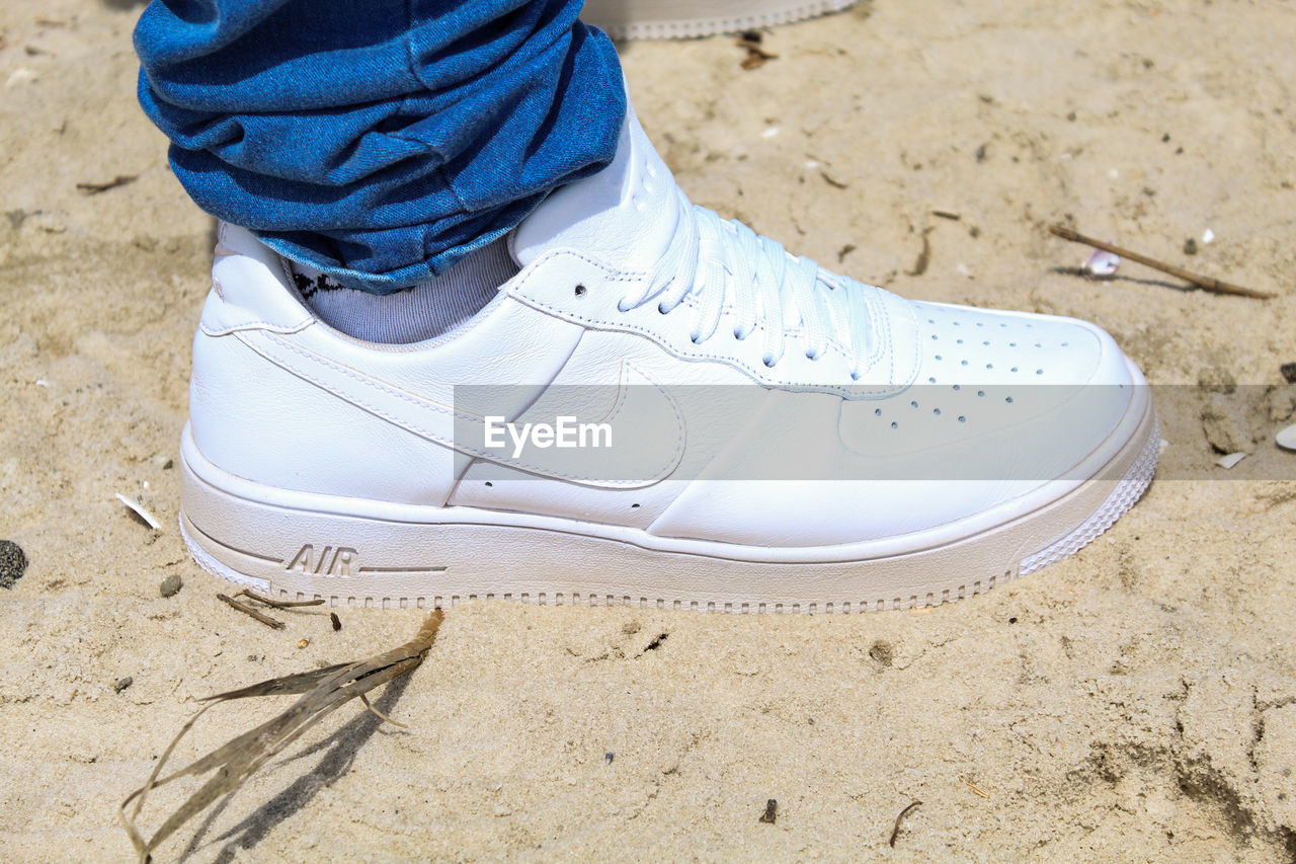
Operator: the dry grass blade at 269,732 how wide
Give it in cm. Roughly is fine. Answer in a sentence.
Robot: The dry grass blade at 269,732 is approximately 2 cm in width.
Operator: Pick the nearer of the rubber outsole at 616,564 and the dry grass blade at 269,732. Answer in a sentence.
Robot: When the rubber outsole at 616,564 and the dry grass blade at 269,732 are compared by distance to the camera, the closer is the dry grass blade.
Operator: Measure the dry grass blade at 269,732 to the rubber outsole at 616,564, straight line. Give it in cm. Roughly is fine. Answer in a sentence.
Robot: The straight-line distance between the dry grass blade at 269,732 and the rubber outsole at 616,564 is 12 cm.
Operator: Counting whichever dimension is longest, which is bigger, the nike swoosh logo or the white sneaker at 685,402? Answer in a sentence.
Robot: Measured along its longest side, the larger of the nike swoosh logo and the white sneaker at 685,402 is the white sneaker.
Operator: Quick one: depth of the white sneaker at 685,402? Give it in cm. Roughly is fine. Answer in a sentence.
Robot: In this image, the depth of the white sneaker at 685,402 is roughly 40 cm.
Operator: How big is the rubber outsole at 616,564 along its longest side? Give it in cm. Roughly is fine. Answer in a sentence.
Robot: The physical length of the rubber outsole at 616,564 comes to roughly 31 cm.
